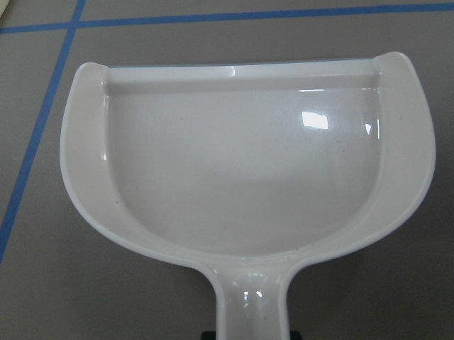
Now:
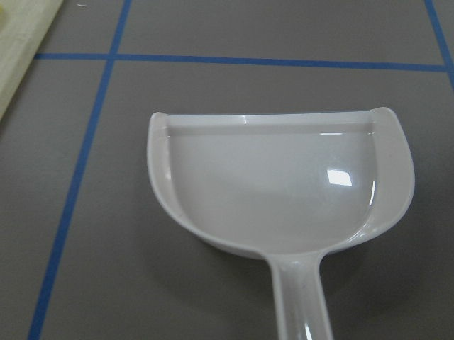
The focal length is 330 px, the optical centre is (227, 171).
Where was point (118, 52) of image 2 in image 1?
[80, 19]
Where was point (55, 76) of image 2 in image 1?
[12, 51]
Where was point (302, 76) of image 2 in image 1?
[290, 27]
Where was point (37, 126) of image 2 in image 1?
out of view
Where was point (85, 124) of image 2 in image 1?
[40, 101]
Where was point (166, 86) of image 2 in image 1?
[130, 52]
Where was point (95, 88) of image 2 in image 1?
[53, 61]
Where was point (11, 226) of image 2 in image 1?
out of view
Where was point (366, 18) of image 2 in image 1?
out of view
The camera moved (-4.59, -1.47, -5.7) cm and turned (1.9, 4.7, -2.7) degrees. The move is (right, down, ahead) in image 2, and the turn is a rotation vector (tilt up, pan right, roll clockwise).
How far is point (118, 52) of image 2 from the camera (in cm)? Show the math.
Match in image 1: (80, 19)
Lens distortion: small
With the camera's turn undone = (80, 19) rotated by (-1.9, -4.7, 2.7) degrees = (56, 19)
Disparity in x = 56 - 118 = -62 px
Pixels from centre = 56 - 227 = -171 px
Depth = (focal length × move right - pixels from centre × move ahead) / disparity = (330 × (-4.59) - (-171) × (-5.7)) / (-62) = (-1514.7 - 974.7) / (-62) = -2489.4 / (-62) = 40.2 cm
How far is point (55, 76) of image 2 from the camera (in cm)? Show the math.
Match in image 1: (12, 51)
Lens distortion: small
With the camera's turn undone = (12, 51) rotated by (-1.9, -4.7, 2.7) degrees = (-20, 46)
Disparity in x = -20 - 55 = -75 px
Pixels from centre = -20 - 227 = -247 px
Depth = (focal length × move right - pixels from centre × move ahead) / disparity = (330 × (-4.59) - (-247) × (-5.7)) / (-75) = (-1514.7 - 1407.9) / (-75) = -2922.6 / (-75) = 39.0 cm
